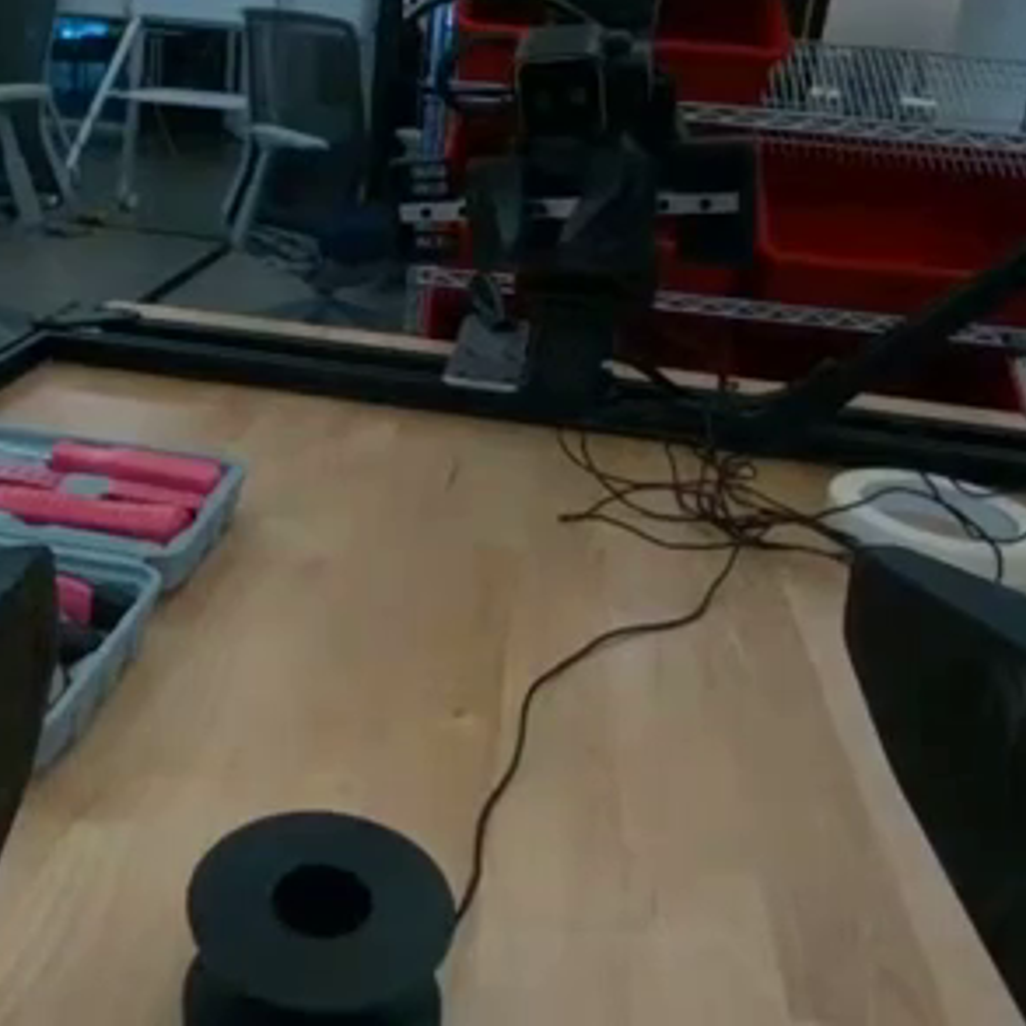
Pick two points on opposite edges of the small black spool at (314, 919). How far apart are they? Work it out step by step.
Actual size ≈ 6.8 cm
Endpoints: (190, 919), (453, 919)
Apparent size = 453 - 190 = 263 px
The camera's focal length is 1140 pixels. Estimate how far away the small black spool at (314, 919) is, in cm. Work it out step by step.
Depth = focal length × actual size / apparent size = 1140 × 6.8 / 263 = 29.5 cm
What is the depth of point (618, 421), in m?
0.777
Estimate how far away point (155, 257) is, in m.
4.331
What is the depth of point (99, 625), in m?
0.466
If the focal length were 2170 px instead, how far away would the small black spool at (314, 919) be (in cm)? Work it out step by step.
Depth = focal length × actual size / apparent size = 2170 × 6.8 / 263 = 56.1 cm
